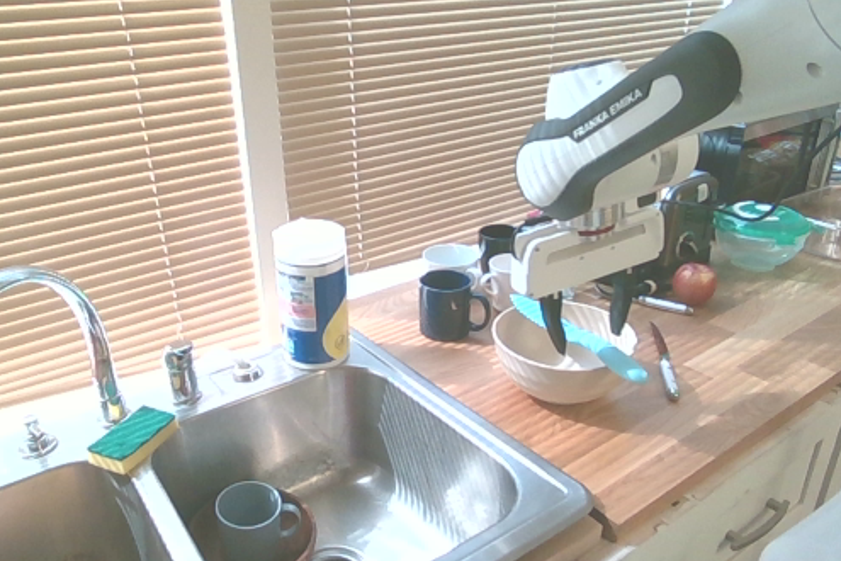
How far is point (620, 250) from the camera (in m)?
0.809
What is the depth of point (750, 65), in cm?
45.8
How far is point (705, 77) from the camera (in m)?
0.472
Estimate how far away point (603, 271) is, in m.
0.811
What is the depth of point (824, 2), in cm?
41.1
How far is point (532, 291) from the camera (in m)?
0.788
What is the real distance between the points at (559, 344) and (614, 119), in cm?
36.3
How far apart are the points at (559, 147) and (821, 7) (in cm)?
22.4
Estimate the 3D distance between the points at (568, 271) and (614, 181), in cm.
18.9
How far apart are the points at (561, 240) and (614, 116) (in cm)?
24.8
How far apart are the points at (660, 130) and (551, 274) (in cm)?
29.6
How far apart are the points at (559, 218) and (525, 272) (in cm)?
13.4
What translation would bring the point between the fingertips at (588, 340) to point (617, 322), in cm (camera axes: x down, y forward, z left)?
-2.4, -0.3, -3.6
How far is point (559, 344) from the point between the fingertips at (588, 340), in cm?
5.4
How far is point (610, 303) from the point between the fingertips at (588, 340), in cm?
5.6
